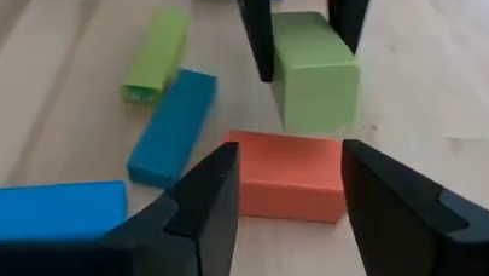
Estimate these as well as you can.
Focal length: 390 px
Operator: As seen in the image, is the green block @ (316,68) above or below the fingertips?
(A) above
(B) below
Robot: (A) above
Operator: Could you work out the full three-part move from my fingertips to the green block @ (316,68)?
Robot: Right 14 mm / up 12 mm / forward 44 mm.
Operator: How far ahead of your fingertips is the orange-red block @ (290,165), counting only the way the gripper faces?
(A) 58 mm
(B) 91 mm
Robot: (A) 58 mm
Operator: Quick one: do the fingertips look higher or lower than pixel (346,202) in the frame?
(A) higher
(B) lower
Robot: (A) higher
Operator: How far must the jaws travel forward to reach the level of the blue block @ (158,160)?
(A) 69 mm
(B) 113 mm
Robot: (A) 69 mm
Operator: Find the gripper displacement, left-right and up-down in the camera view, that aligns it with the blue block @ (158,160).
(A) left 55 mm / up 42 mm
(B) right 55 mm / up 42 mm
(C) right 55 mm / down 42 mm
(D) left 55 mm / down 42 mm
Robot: (D) left 55 mm / down 42 mm
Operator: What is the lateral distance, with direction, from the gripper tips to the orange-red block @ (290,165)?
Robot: Right 7 mm.
